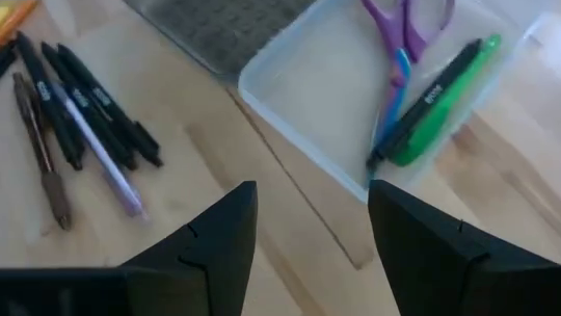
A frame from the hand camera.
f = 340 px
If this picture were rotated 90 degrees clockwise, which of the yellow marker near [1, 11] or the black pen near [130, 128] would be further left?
the black pen
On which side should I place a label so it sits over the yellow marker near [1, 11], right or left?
left
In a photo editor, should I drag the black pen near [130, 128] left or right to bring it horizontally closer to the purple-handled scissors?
right
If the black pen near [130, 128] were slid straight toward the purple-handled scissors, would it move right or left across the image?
right
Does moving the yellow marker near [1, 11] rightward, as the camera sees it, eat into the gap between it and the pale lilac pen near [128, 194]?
yes
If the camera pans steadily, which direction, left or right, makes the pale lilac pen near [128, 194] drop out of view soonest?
right
